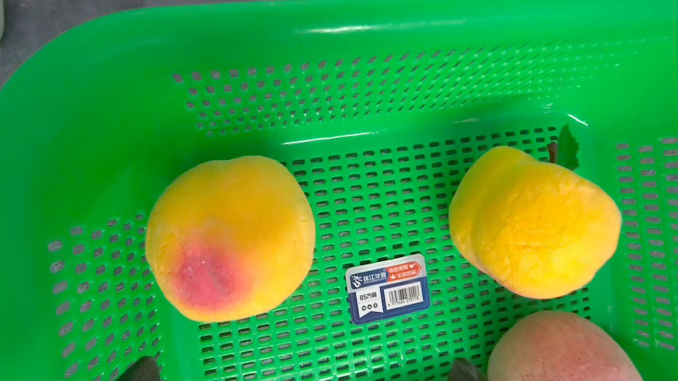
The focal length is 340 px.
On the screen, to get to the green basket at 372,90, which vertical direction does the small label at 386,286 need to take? Up.
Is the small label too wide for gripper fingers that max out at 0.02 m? Yes.
